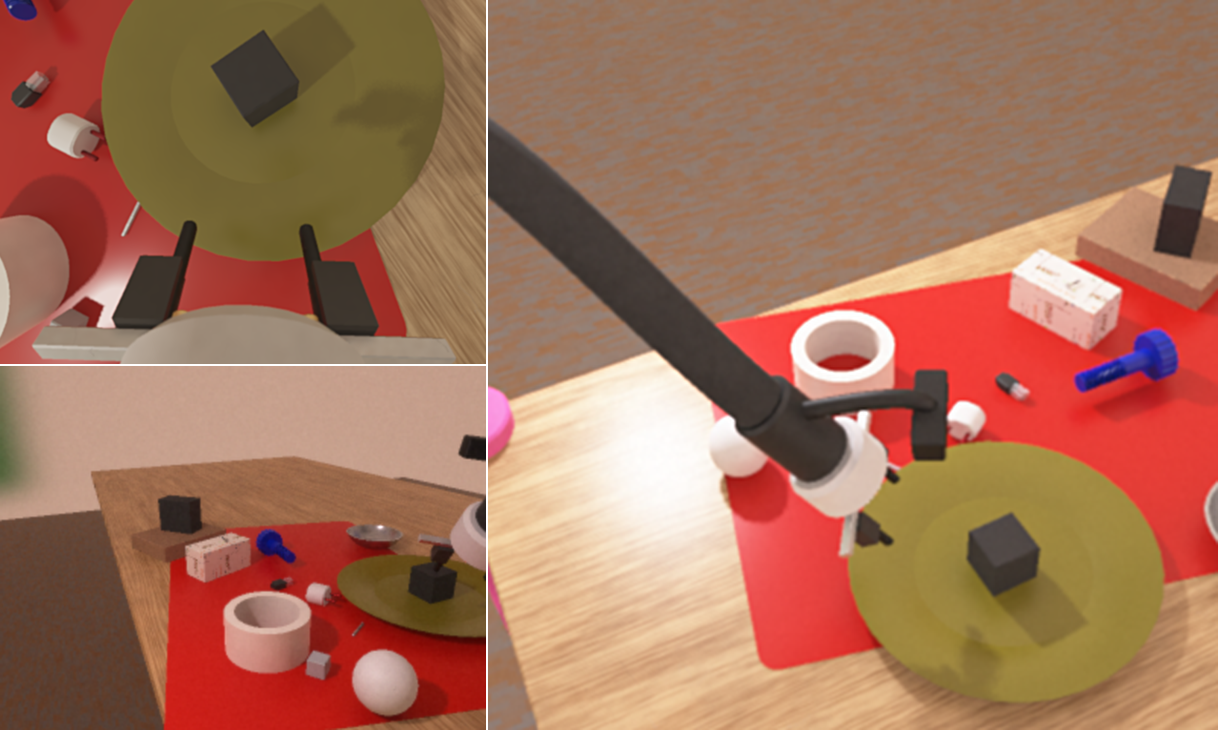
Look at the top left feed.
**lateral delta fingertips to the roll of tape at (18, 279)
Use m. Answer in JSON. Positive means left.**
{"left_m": 0.167}

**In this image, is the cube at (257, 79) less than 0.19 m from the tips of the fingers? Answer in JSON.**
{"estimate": true}

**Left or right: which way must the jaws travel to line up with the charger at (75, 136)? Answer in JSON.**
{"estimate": "left"}

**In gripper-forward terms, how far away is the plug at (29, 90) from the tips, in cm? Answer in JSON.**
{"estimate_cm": 13.1}

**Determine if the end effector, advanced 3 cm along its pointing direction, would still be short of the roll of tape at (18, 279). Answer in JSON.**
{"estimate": false}

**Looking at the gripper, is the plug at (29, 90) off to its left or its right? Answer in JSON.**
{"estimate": "left"}

